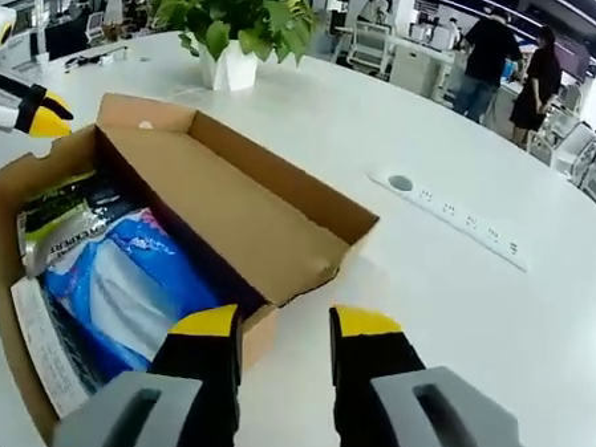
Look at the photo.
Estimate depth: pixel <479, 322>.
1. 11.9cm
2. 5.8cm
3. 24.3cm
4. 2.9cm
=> 3
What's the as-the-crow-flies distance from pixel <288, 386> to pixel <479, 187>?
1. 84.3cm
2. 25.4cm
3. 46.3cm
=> 3
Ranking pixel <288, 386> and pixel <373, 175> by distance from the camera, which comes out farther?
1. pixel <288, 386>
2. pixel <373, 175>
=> 2
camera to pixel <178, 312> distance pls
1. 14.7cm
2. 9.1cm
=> 1
